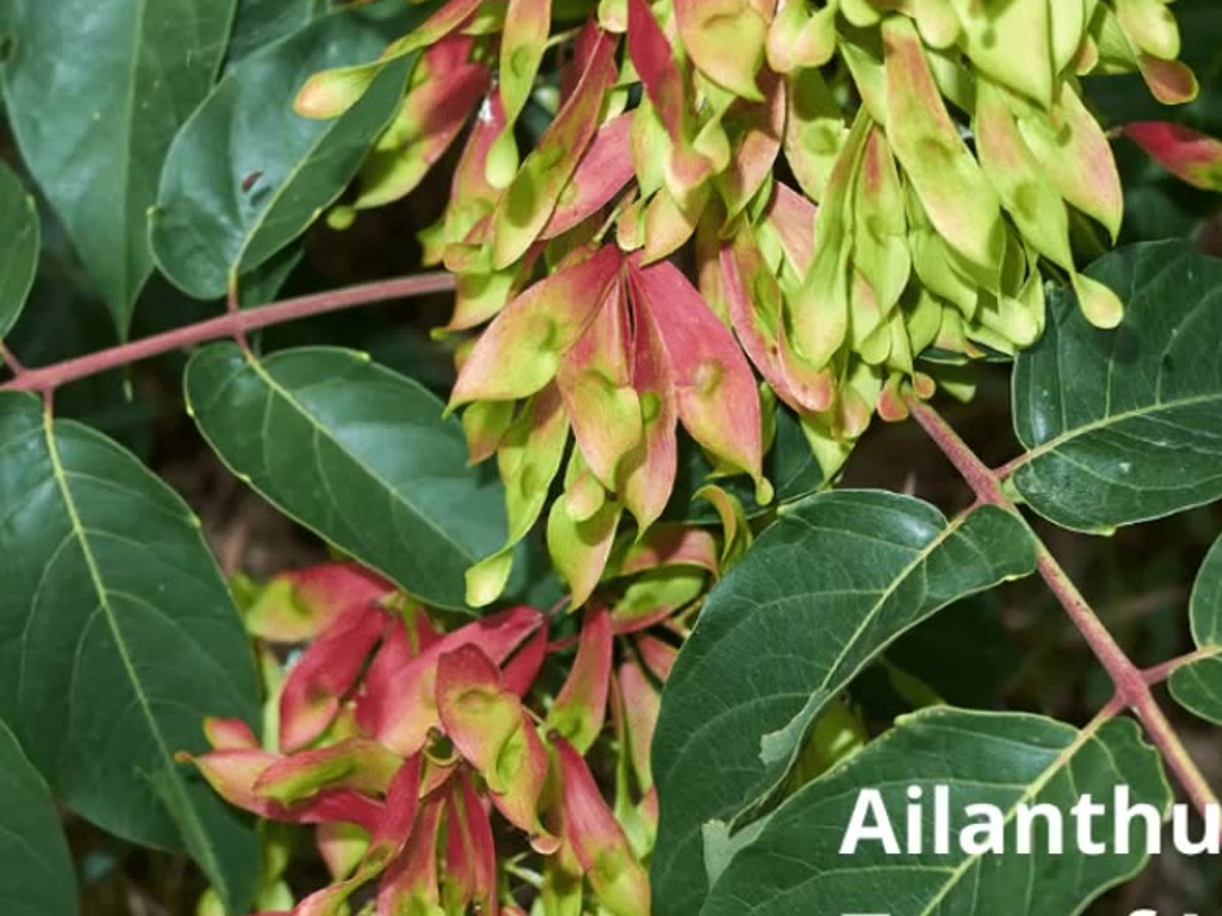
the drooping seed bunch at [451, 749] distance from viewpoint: 470 millimeters
